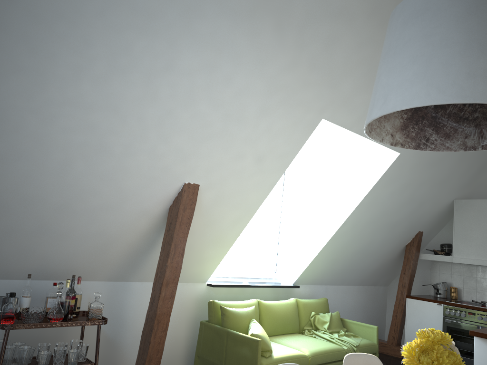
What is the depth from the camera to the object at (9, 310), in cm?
291.0
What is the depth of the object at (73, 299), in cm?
326.2
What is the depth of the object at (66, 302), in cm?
317.2
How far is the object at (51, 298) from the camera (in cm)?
325.7
